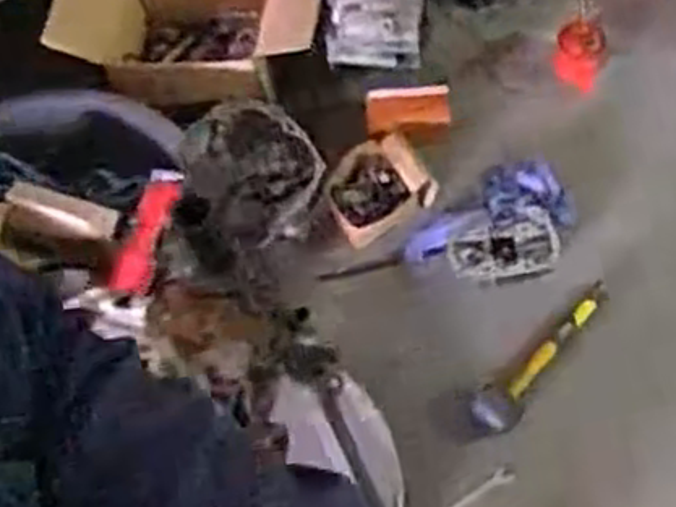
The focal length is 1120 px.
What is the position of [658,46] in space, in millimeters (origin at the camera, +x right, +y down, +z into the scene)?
(569, -367, 1945)

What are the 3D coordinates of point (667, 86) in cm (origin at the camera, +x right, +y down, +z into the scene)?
(59.7, -30.2, 198.6)

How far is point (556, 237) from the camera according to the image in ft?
5.620

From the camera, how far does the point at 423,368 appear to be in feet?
5.726

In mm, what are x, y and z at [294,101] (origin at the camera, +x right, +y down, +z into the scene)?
(-65, -245, 1843)

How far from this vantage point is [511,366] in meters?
1.696

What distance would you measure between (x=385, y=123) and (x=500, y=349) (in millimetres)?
404

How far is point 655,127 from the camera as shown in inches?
79.78

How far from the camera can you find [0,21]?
5.866 feet

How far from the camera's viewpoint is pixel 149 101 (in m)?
1.864

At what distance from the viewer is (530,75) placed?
1894 millimetres

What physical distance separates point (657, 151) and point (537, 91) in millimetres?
317

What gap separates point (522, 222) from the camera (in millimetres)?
1746

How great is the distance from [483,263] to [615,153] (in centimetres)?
50.6

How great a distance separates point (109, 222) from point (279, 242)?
25.9cm

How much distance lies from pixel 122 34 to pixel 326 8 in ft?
1.103

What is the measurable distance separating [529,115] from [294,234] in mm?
462

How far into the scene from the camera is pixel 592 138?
6.852 ft
